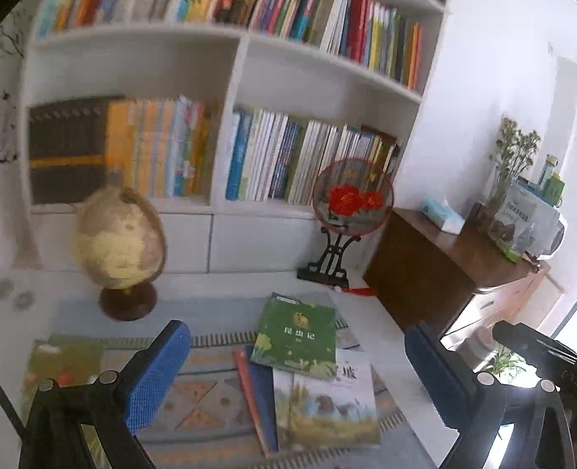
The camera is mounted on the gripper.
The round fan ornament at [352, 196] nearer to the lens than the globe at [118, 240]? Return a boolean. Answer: False
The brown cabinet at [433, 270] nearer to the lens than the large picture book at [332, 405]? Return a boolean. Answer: False
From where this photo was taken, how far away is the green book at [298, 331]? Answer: 52.2 cm.
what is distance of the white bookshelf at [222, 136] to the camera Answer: 49.1 cm.
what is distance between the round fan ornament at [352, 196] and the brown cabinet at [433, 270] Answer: 28.3 cm.
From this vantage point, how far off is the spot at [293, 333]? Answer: 51.6 cm.
